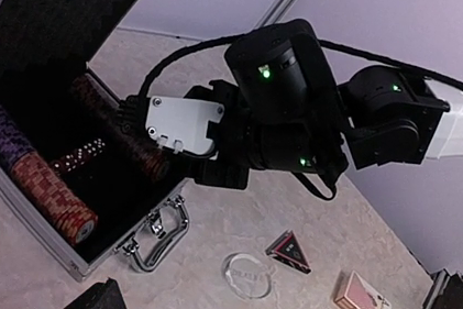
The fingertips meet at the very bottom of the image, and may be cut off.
- If I wanted my jaws lined up with the metal handle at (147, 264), how far would I slide sideways?
A: left by 13.1 centimetres
B: right by 13.1 centimetres
- A: left by 13.1 centimetres
- What left-right shift would put the TCP in line with the briefcase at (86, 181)?
A: left by 20.4 centimetres
B: right by 20.4 centimetres
- A: left by 20.4 centimetres
- remaining gripper advance to the metal handle?
A: 5.0 centimetres
B: 19.3 centimetres
C: 9.9 centimetres
- B: 19.3 centimetres
- Would the hand remain short of the briefcase following a 18 centimetres forward move along its axis?
A: No
B: Yes
- B: Yes
